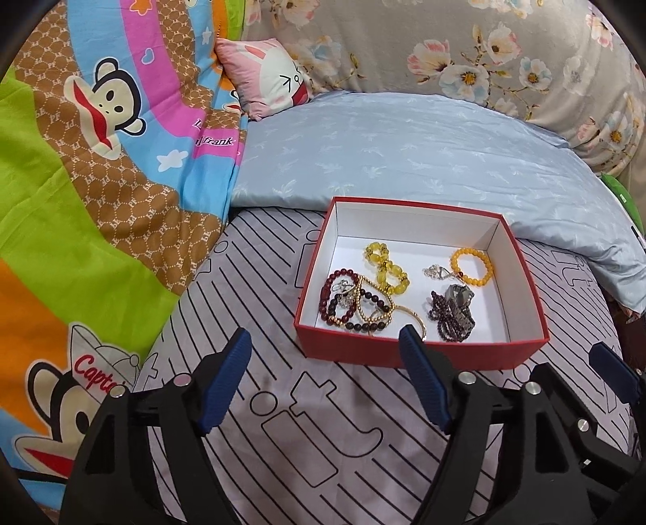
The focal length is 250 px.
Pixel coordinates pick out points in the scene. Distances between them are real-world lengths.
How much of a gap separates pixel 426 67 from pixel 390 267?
0.950m

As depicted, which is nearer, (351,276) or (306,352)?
(306,352)

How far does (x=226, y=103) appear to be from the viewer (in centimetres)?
58.0

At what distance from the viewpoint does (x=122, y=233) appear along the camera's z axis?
0.264 meters

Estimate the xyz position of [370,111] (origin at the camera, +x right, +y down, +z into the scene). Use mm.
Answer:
(155, -494, 699)

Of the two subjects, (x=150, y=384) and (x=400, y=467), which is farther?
(x=150, y=384)

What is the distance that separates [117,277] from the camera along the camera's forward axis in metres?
0.230

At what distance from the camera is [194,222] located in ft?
1.228

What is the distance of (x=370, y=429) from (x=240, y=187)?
39.7 cm

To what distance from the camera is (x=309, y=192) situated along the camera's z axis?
0.368 metres

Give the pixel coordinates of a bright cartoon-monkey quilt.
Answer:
(100,170)

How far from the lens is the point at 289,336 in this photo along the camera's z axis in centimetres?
24.8

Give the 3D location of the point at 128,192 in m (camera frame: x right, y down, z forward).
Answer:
(-0.297, -0.106, 0.282)

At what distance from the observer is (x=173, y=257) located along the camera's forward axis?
1.169 ft

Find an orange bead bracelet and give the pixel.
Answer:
[473,267]

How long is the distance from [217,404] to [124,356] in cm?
24.5

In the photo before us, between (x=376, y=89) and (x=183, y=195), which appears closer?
(x=183, y=195)

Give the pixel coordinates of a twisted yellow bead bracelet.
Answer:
[385,267]

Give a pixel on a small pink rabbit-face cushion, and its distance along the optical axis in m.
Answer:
(266,81), 0.658 m

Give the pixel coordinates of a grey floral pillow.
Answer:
(464, 53)

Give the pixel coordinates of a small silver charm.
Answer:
[436,271]

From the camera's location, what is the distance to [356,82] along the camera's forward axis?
0.845m

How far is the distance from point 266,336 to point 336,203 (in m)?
0.181
